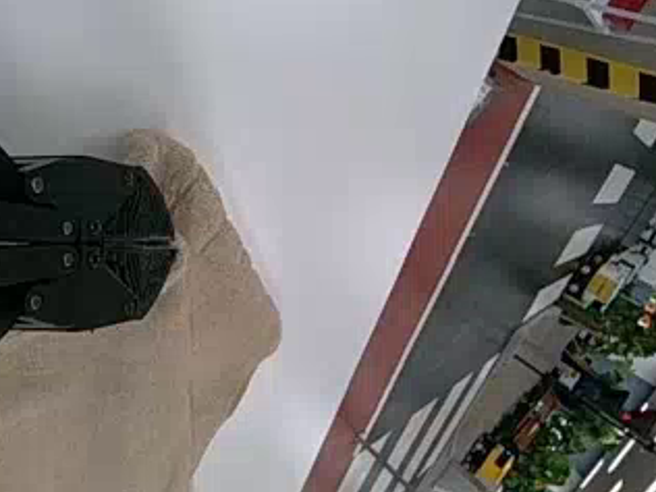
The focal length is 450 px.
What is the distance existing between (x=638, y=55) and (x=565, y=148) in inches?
89.12

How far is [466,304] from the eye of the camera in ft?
12.619

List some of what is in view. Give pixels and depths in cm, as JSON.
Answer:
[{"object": "cloth", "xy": [227, 297], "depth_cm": 30.8}]

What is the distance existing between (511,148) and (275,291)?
2.796 meters

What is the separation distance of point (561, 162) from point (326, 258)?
3983 mm

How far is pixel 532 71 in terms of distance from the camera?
2064 millimetres

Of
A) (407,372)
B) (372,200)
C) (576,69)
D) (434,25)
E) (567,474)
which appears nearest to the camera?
(434,25)

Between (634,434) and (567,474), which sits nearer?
(634,434)

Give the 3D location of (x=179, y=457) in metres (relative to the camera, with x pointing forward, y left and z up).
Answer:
(0.337, 0.112, -0.160)

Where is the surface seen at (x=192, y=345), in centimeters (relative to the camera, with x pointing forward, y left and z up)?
(30.5, 9.3, -6.8)

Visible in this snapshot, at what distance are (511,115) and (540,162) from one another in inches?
40.46

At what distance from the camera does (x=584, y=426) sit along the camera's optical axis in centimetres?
1075.7

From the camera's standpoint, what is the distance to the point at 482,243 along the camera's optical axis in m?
3.378

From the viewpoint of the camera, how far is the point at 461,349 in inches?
180.26

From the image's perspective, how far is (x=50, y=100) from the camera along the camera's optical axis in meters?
0.191

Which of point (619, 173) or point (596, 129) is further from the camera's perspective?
point (619, 173)

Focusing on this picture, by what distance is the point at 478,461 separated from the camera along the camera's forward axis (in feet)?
26.623

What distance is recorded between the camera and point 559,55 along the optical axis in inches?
68.91
